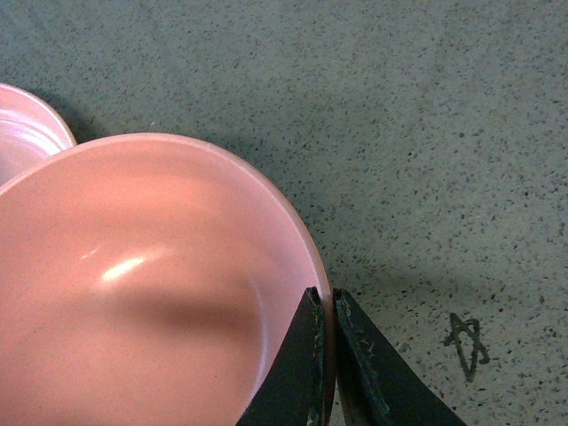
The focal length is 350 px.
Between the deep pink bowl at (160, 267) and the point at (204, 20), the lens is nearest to the deep pink bowl at (160, 267).
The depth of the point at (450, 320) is seventeen centimetres.
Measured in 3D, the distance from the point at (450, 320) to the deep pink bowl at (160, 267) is fourteen centimetres.
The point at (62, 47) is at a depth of twenty-six centimetres.
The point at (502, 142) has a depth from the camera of twenty centimetres.
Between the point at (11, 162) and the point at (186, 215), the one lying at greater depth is the point at (11, 162).
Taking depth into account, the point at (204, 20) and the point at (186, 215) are eighteen centimetres apart.
